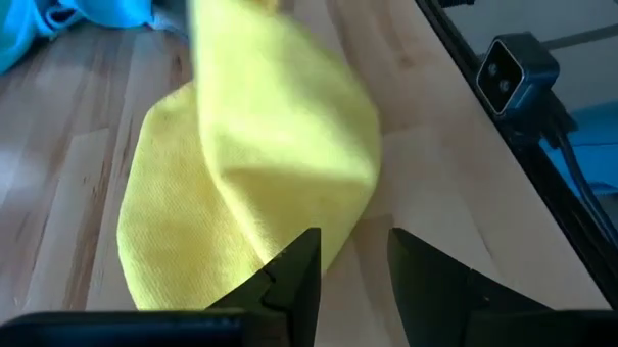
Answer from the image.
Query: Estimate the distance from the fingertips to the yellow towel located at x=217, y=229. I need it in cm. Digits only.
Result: 14.3
